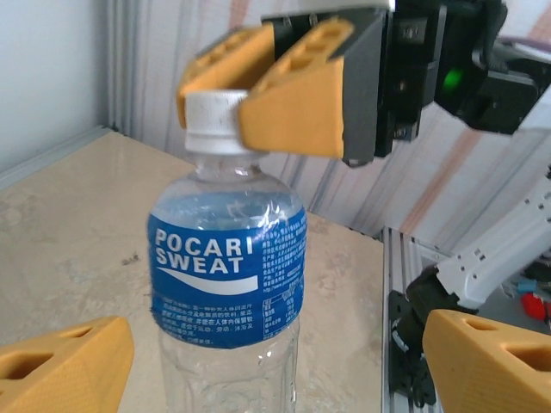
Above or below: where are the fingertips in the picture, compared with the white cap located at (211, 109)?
Below.
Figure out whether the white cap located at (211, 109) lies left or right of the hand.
Left.
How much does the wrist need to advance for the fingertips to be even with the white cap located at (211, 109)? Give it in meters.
0.049 m.
